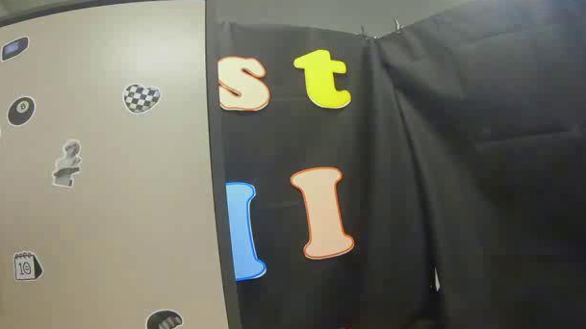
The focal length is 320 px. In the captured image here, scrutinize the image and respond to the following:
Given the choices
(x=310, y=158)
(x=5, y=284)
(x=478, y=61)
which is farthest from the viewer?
(x=310, y=158)

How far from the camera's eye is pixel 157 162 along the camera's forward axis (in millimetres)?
333

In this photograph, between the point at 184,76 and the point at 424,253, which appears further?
the point at 424,253

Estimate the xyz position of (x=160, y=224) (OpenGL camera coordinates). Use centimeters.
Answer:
(-15.2, -7.5, -31.9)

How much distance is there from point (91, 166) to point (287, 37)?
98.4 centimetres

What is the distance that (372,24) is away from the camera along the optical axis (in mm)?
1132

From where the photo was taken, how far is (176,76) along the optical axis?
14.25 inches

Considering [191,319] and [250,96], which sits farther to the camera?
[250,96]

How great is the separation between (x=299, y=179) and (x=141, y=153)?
0.699 metres

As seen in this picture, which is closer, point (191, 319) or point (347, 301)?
point (191, 319)

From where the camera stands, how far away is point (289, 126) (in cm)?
105.7

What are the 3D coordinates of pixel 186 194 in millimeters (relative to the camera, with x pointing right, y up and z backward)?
(-123, -38, -336)

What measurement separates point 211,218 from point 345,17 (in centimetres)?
117.3

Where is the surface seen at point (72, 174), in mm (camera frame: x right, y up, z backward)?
(-260, -4, -296)

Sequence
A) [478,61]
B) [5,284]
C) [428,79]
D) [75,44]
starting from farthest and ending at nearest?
[428,79]
[478,61]
[75,44]
[5,284]

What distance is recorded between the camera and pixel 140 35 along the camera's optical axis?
1.183ft

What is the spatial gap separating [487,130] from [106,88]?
2.495ft

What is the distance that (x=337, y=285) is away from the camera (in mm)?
926

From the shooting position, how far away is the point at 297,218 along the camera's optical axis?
1.008 meters

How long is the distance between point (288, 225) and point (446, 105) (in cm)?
65.5

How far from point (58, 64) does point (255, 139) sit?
2.417ft

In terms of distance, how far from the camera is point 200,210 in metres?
0.337

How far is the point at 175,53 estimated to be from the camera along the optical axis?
1.209ft
